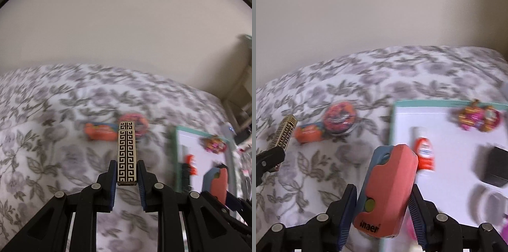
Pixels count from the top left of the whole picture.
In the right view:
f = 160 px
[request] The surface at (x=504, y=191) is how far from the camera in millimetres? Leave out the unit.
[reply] 172
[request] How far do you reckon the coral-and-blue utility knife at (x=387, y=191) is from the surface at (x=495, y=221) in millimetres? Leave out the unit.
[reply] 178
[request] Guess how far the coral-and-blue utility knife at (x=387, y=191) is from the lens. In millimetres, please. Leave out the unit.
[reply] 95
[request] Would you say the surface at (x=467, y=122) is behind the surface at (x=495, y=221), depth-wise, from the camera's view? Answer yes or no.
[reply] Yes
